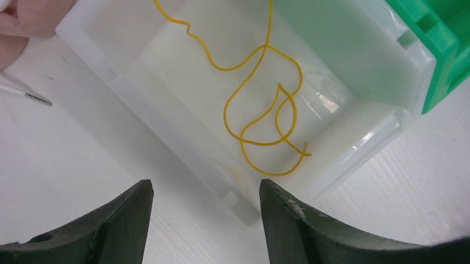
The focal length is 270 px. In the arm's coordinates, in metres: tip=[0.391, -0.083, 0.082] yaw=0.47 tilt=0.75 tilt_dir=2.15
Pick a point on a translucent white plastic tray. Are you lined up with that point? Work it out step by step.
Translucent white plastic tray: at (363, 57)
Spot straight below the gripper: (205, 184)
Error right in the picture ≈ 0.088 m
Error up in the picture ≈ 0.070 m
Picture right, in the arm's axes = (cos(yaw), sin(yaw)) = (cos(0.47), sin(0.47)) = (0.892, 0.453)
Picture up, in the arm's axes = (-sin(yaw), cos(yaw)) = (-0.453, 0.892)
Move = error right * picture right + error up * picture up = 0.088 * (0.892, 0.453) + 0.070 * (-0.453, 0.892) = (0.047, 0.102) m
Target = tip + move = (0.391, -0.083) + (0.047, 0.102) = (0.438, 0.019) m
Distance to move = sqrt(0.047^2 + 0.102^2) = 0.112 m
Lined up (within 0.02 m)? 0.112 >= 0.02, so no
